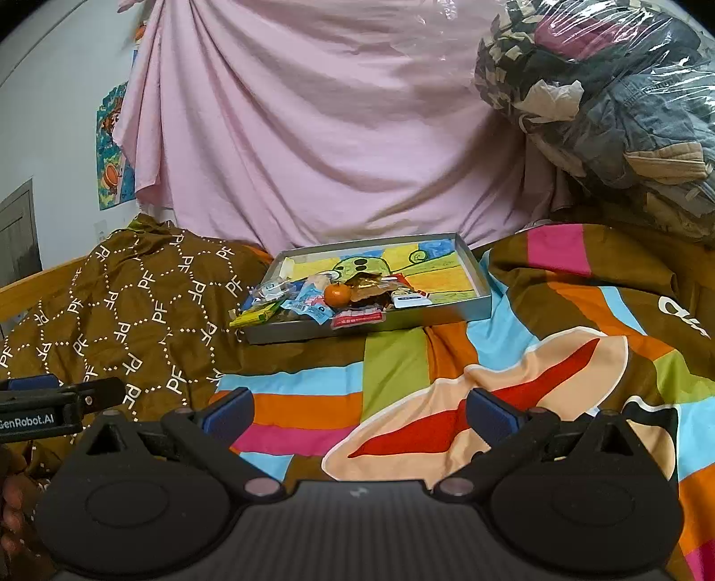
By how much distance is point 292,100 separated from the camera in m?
0.570

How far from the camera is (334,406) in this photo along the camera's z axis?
0.357 metres

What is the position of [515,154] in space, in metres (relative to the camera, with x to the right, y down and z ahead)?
(0.318, -0.319, 0.573)

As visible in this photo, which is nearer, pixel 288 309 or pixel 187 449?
pixel 187 449

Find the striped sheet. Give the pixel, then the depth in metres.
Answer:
[402, 371], 0.367 metres

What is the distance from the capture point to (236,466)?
0.062 m

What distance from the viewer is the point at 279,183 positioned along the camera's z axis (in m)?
0.615

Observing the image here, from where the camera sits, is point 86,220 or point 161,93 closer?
point 161,93

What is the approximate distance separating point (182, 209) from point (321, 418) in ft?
1.793

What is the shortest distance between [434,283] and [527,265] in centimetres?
15.7

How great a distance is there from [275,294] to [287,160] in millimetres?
326

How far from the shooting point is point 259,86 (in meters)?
0.556

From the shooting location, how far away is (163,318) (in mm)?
437

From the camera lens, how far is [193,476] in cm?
5.4

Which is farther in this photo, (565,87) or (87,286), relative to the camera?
(87,286)

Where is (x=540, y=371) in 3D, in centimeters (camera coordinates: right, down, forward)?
(18.9, 6.4, 30.7)

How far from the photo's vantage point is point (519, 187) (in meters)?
0.583

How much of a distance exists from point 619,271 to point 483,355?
22.9 cm
